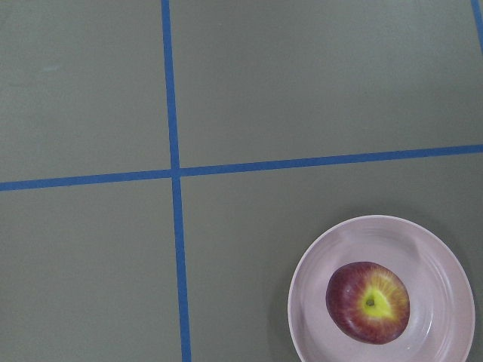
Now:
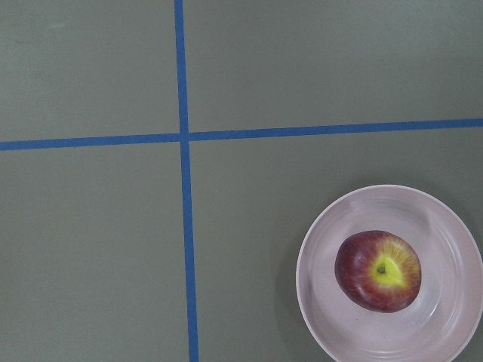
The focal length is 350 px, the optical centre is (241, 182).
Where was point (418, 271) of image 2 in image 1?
[406, 302]
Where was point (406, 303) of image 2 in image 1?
[396, 335]
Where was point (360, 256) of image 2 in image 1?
[349, 289]
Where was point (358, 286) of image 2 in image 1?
[347, 319]
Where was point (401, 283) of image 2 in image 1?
[390, 315]
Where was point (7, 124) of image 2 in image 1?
[2, 165]
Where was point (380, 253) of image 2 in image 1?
[368, 285]
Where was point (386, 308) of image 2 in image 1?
[375, 340]
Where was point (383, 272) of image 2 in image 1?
[372, 304]
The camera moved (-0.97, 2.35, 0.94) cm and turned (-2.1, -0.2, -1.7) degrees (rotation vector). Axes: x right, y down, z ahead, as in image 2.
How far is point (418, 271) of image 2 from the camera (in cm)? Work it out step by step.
Match in image 1: (406, 302)
Lens distortion: small
Without the rotation = (406, 302) rotated by (2.1, 0.2, 1.7) degrees = (402, 293)
Shift in y = 293 - 271 = 22 px
Pixels from centre = 293 - 182 = 111 px
Depth = (focal length * move down - pixels from centre * move ahead) / shift = (350 * 2.35 - 111 * 0.94) / 22 = (822.5 - 104.34) / 22 = 718.16 / 22 = 32.6 cm
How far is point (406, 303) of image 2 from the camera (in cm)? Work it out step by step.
Match in image 1: (396, 335)
Lens distortion: small
Without the rotation = (396, 335) rotated by (2.1, 0.2, 1.7) degrees = (391, 325)
Shift in y = 325 - 303 = 22 px
Pixels from centre = 325 - 182 = 143 px
Depth = (focal length * move down - pixels from centre * move ahead) / shift = (350 * 2.35 - 143 * 0.94) / 22 = (822.5 - 134.42) / 22 = 688.08 / 22 = 31.3 cm
